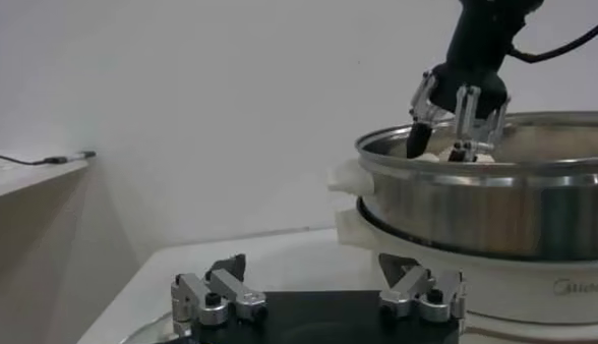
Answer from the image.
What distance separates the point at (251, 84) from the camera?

25.5 in

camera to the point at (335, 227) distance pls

27.8 in

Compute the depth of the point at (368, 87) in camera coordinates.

25.6 in

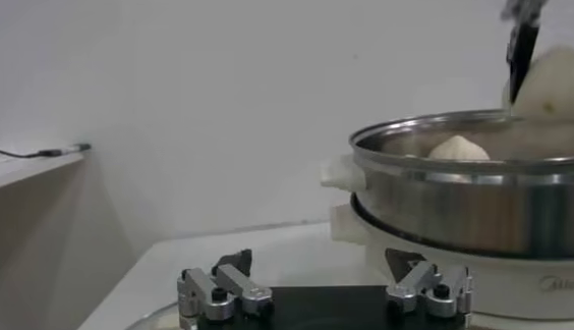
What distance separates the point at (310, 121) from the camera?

26.1 in

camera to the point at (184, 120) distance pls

26.4 in

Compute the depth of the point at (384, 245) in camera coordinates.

12.0 in

